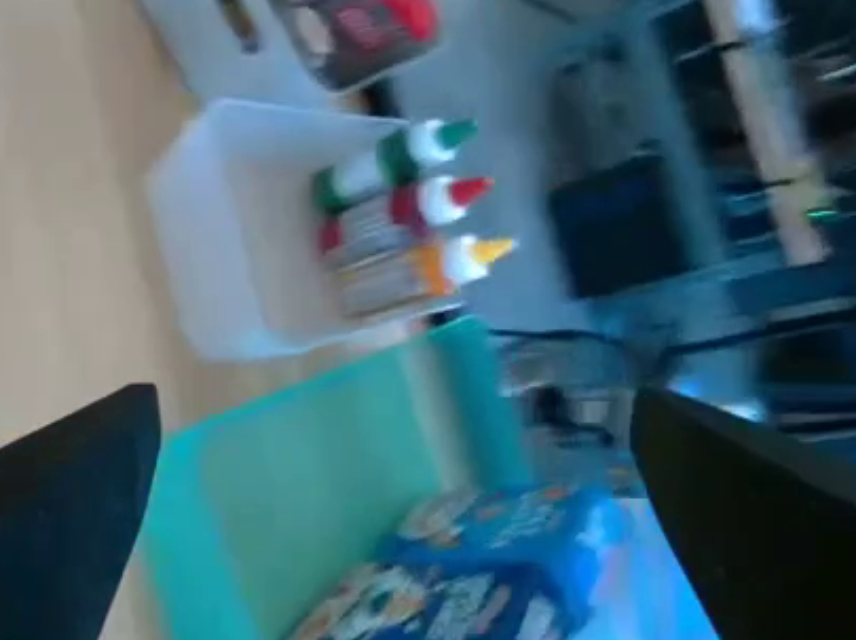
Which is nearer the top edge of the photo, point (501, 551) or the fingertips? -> the fingertips
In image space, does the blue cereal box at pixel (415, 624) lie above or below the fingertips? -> below
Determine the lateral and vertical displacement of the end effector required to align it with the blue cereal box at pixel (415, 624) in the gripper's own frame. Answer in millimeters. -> right by 25 millimetres, down by 201 millimetres
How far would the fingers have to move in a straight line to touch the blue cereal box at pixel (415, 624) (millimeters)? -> 254 millimetres
